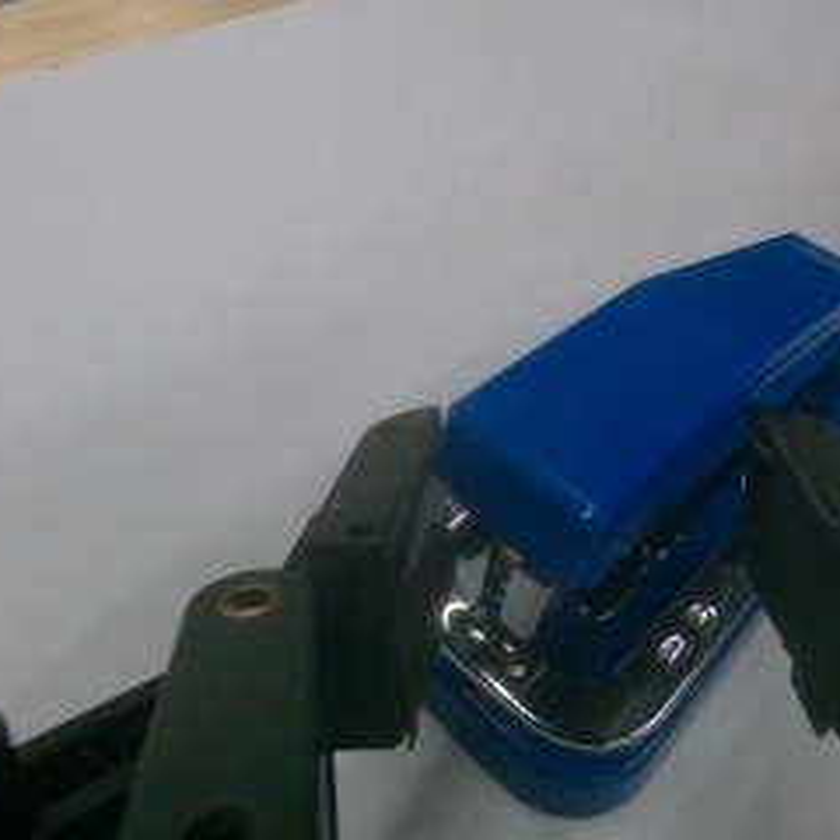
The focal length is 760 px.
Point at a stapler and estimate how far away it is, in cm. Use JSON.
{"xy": [596, 617], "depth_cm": 11.0}
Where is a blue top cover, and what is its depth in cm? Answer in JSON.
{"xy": [698, 344], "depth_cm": 9.2}
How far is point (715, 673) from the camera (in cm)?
13.3
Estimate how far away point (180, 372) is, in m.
0.162
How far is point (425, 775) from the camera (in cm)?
11.6
